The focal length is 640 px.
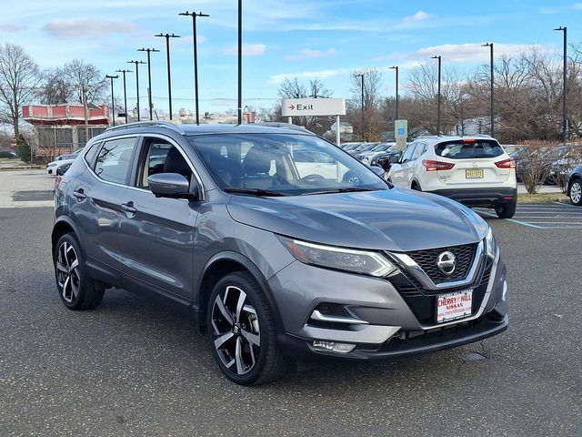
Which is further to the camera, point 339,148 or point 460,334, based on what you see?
point 339,148

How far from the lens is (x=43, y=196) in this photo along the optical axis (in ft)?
67.6

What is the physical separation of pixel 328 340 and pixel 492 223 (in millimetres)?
9208

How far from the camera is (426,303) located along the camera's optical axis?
3600 millimetres

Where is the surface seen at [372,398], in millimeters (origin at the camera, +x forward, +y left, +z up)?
(3873, -491, -1084)

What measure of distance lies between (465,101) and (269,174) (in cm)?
5855

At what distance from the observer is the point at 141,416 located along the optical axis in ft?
12.0

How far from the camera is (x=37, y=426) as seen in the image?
11.7ft

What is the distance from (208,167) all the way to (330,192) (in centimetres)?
88

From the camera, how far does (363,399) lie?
12.7ft

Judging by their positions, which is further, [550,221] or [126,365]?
[550,221]

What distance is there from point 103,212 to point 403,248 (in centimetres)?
285

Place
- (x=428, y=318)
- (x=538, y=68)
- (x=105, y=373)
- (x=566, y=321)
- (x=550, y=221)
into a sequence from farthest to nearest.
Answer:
1. (x=538, y=68)
2. (x=550, y=221)
3. (x=566, y=321)
4. (x=105, y=373)
5. (x=428, y=318)

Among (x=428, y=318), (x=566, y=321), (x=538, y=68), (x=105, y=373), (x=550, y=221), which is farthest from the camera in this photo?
(x=538, y=68)

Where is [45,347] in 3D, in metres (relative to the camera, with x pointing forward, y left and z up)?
(4.94, 1.89, -0.99)

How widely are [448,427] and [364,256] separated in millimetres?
1030

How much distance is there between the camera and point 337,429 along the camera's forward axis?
136 inches

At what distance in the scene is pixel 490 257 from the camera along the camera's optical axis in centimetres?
405

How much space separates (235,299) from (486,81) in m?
57.0

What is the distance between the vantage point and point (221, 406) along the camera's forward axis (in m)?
3.77

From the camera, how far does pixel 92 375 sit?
4.32 metres

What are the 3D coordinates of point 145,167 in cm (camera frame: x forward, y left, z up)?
(517, 118, 41)

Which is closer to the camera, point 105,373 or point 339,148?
point 105,373
